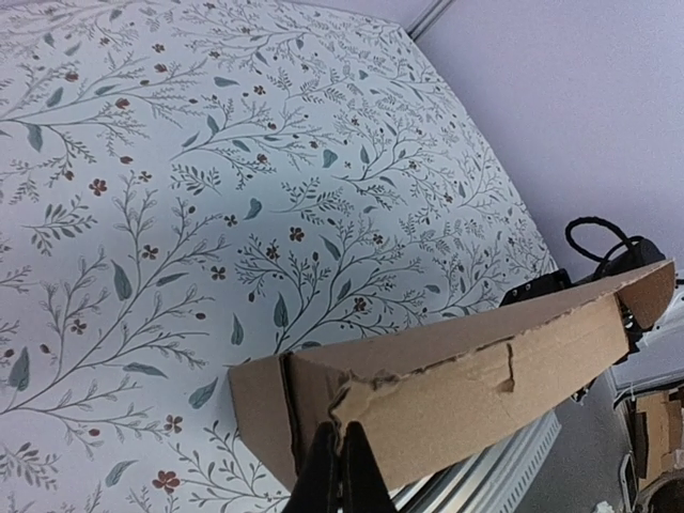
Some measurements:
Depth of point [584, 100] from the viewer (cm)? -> 57.7 centimetres.
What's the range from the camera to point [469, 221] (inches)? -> 21.4 inches.
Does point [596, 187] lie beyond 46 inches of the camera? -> No.
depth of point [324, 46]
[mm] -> 538 millimetres.
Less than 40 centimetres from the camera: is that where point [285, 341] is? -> Yes.
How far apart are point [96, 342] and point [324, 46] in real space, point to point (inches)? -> 21.1 inches.
